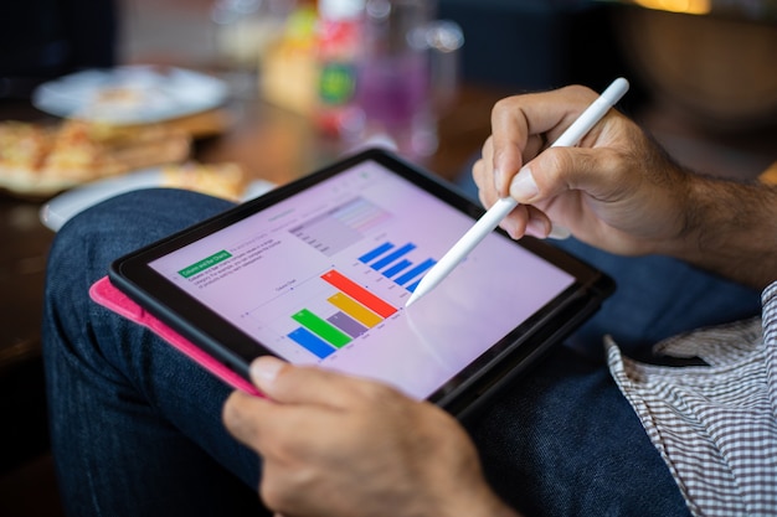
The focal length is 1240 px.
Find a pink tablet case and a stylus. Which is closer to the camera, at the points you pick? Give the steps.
Pink tablet case: at (164, 332), depth ~ 61.0 cm
Stylus: at (509, 201), depth ~ 68.0 cm
Comparison: 61.0 < 68.0
Closer: pink tablet case
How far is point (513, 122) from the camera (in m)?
0.721
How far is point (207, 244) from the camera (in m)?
0.656
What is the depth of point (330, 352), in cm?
61.9
